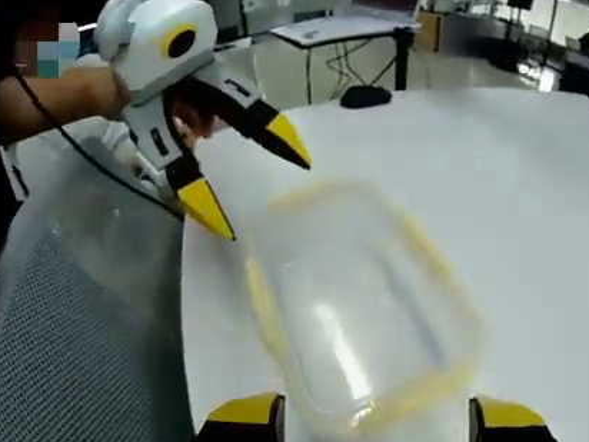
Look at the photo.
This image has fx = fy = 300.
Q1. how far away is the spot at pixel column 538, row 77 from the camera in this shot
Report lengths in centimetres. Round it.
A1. 296

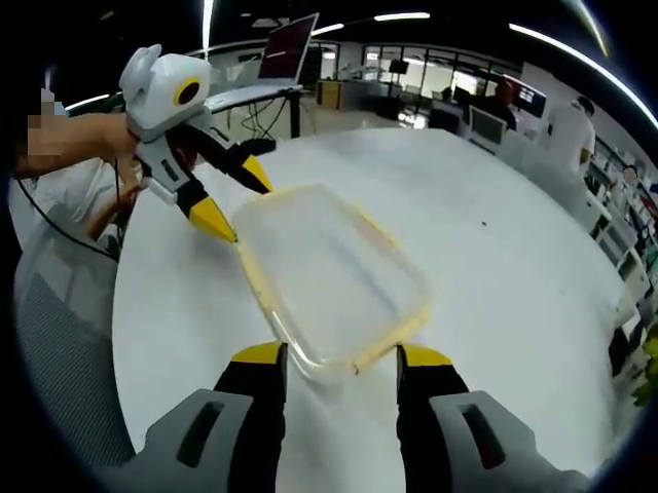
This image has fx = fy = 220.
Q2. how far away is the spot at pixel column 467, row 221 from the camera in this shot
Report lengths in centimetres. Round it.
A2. 32

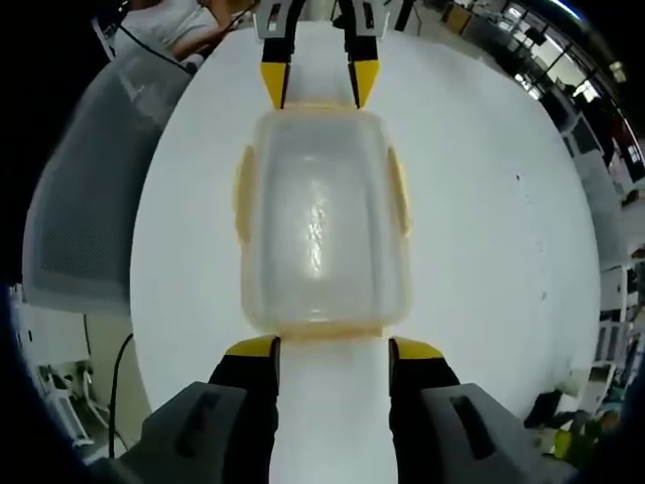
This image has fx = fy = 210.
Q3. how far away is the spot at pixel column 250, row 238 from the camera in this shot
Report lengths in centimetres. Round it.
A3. 20

